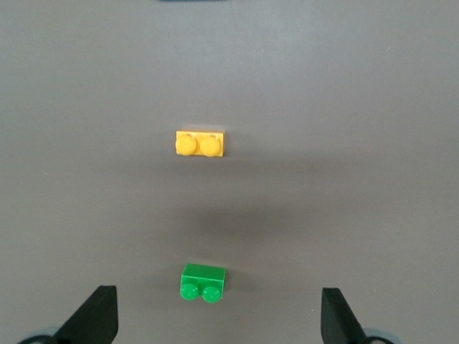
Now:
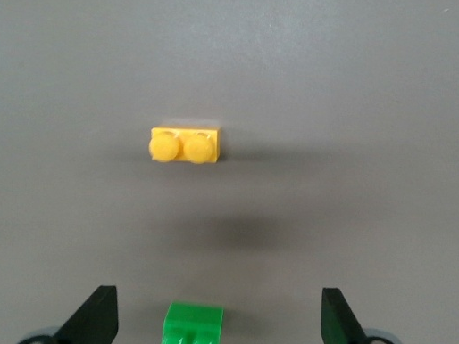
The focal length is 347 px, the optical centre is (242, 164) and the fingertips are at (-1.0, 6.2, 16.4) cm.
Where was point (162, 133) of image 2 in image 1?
[184, 135]
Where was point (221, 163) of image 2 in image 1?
[226, 157]
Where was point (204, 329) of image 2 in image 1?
[212, 282]
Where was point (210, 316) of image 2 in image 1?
[216, 274]
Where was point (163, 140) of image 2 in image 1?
[185, 139]
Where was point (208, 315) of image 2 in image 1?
[214, 273]
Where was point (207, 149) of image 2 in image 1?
[216, 146]
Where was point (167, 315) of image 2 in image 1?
[184, 272]
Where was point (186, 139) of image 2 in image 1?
[201, 139]
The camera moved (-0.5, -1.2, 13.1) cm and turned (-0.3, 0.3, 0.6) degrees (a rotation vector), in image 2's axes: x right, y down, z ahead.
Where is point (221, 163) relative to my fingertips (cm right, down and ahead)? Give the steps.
Match in image 1: (226, 157)
Lens distortion: small
Corrected for the turn = (226, 157) rotated by (0.3, -0.3, -0.6) degrees = (224, 155)
Shift in y = 155 - 163 = -8 px, too small to triangulate
Estimated depth ≈ 37.0 cm
Right of the camera = (x - centre x) * depth / focal length = (221 - 242) * 37.0 / 347 = -2.2 cm
Down from the camera = (y - centre y) * depth / focal length = (163 - 164) * 37.0 / 347 = -0.1 cm
Offset = (right, down, depth) - fingertips = (-2.2, -0.1, 37.0) - (-1.0, 6.2, 16.4) = (-1.2, -6.3, 20.6) cm
Is that point where the fingertips would close? no
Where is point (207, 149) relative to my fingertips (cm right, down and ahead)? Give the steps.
Match in image 1: (216, 146)
Lens distortion: small
Corrected for the turn = (216, 146) rotated by (0.3, -0.3, -0.6) degrees = (214, 144)
Shift in x = 214 - 207 = 7 px, too small to triangulate
Estimated depth ≈ 32.0 cm
Right of the camera = (x - centre x) * depth / focal length = (207 - 242) * 32.0 / 347 = -3.2 cm
Down from the camera = (y - centre y) * depth / focal length = (149 - 164) * 32.0 / 347 = -1.4 cm
Offset = (right, down, depth) - fingertips = (-3.2, -1.4, 32.0) - (-1.0, 6.2, 16.4) = (-2.2, -7.6, 15.6) cm
Is that point where the fingertips would close? no
